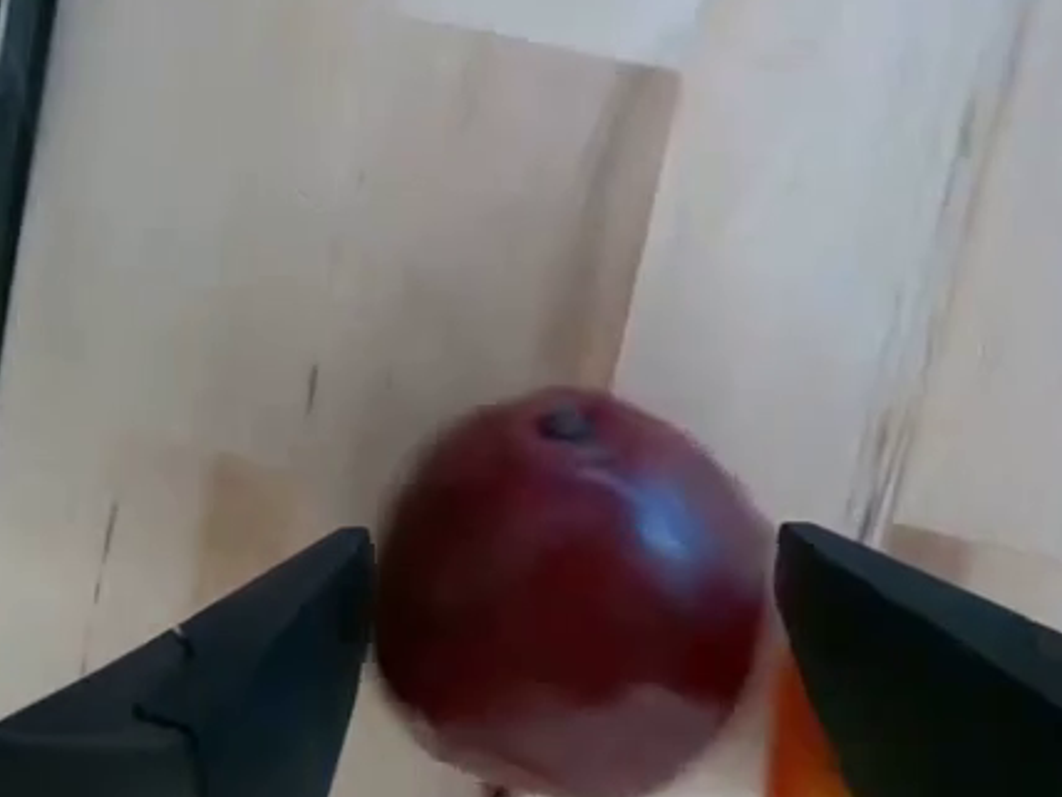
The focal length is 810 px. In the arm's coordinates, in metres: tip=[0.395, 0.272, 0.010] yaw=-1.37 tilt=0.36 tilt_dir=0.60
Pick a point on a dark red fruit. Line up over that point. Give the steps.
Dark red fruit: pixel (576, 547)
Spot straight below the gripper: (590, 551)
Gap right in the picture ≈ 0.000 m
Gap up in the picture ≈ 0.005 m
Picture right, in the arm's axes = (cos(yaw), sin(yaw)) = (cos(-1.37), sin(-1.37)) = (0.199, -0.980)
Picture up, in the arm's axes = (-sin(yaw), cos(yaw)) = (0.980, 0.199)
Move = gap right * picture right + gap up * picture up = 0.000 * (0.199, -0.980) + 0.005 * (0.980, 0.199) = (0.005, 0.001) m
New position = tip + move = (0.395, 0.272) + (0.005, 0.001) = (0.400, 0.273) m
Length of the move = sqrt(0.005^2 + 0.001^2) = 0.005 m
Lined up before moving (within 0.02 m)? 0.005 < 0.02, so yes
